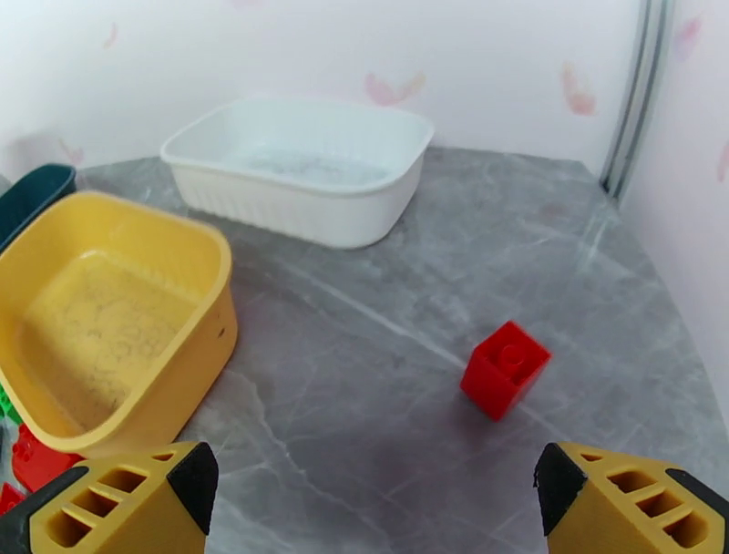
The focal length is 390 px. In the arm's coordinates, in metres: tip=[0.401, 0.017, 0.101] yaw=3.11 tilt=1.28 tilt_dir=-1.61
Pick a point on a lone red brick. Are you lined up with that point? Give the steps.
Lone red brick: at (504, 367)
Going straight down, the gripper lands at: (373, 527)
Gap right in the image: about 0.066 m
Gap up in the image: about 0.071 m
Image right, in the arm's axes = (cos(yaw), sin(yaw)) = (cos(3.11), sin(3.11)) = (-1.000, 0.032)
Image up, in the arm's axes = (-sin(yaw), cos(yaw)) = (-0.032, -1.000)
Move = gap right * image right + gap up * image up = 0.066 * (-1.000, 0.032) + 0.071 * (-0.032, -1.000) = (-0.068, -0.069) m
Goal = tip + move = (0.401, 0.017) + (-0.068, -0.069) = (0.333, -0.052) m
Distance to move = sqrt((-0.068)^2 + (-0.069)^2) = 0.097 m
Lined up (within 0.02 m)? 0.097 >= 0.02, so no
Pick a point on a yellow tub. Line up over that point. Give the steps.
Yellow tub: at (109, 320)
Going straight down, the gripper lands at: (373, 527)
Gap right in the image: about -0.200 m
Gap up in the image: about 0.119 m
Image right, in the arm's axes = (cos(yaw), sin(yaw)) = (cos(3.11), sin(3.11)) = (-1.000, 0.032)
Image up, in the arm's axes = (-sin(yaw), cos(yaw)) = (-0.032, -1.000)
Move = gap right * image right + gap up * image up = -0.200 * (-1.000, 0.032) + 0.119 * (-0.032, -1.000) = (0.196, -0.125) m
Goal = tip + move = (0.401, 0.017) + (0.196, -0.125) = (0.597, -0.108) m
Distance to move = sqrt(0.196^2 + (-0.125)^2) = 0.232 m
Lined up before moving (within 0.02 m)? 0.232 >= 0.02, so no
